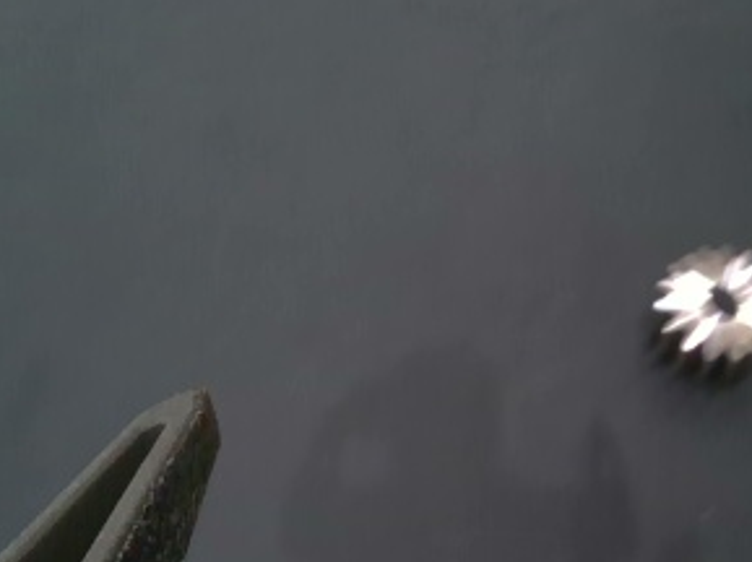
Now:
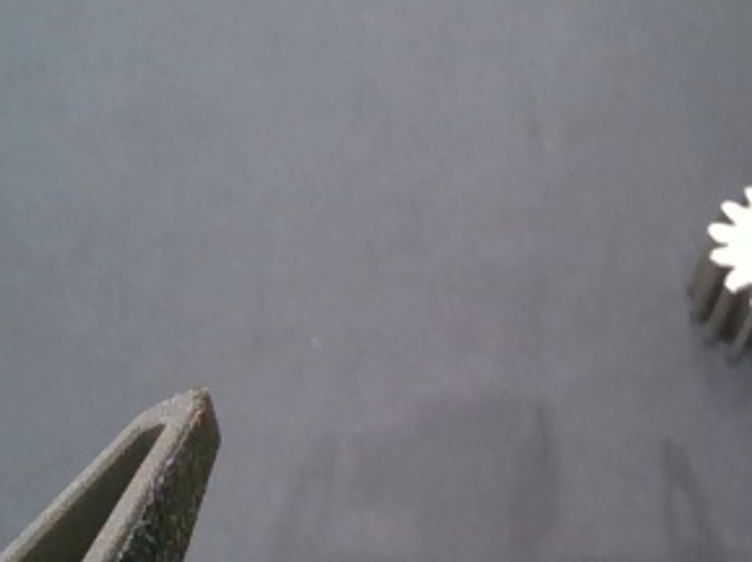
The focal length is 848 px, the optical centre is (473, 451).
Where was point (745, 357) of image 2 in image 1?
[678, 381]
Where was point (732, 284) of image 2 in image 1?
[673, 325]
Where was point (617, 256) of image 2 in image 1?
[589, 290]
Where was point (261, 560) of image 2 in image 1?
[297, 505]
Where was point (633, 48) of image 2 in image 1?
[620, 113]
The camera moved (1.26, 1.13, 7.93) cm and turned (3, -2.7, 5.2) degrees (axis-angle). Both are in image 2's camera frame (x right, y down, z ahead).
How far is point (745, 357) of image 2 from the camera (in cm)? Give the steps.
Match in image 1: (678, 381)
Lens distortion: small
Corrected for the turn = (678, 381) rotated by (-3, 2.7, -5.2) degrees = (715, 405)
Shift in y = 405 - 357 = 48 px
Pixels from centre = 405 - 451 = -46 px
Depth = (focal length · move down - pixels from centre · move ahead) / shift = (848 · 1.13 - (-46) · 7.93) / 48 = (958.24 - (-364.78)) / 48 = 1323.02 / 48 = 27.6 cm
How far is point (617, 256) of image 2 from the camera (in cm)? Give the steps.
Match in image 1: (589, 290)
Lens distortion: small
Corrected for the turn = (589, 290) rotated by (-3, 2.7, -5.2) degrees = (616, 323)
Shift in y = 323 - 256 = 67 px
Pixels from centre = 323 - 451 = -128 px
Depth = (focal length · move down - pixels from centre · move ahead) / shift = (848 · 1.13 - (-128) · 7.93) / 67 = (958.24 - (-1015.04)) / 67 = 1973.28 / 67 = 29.5 cm
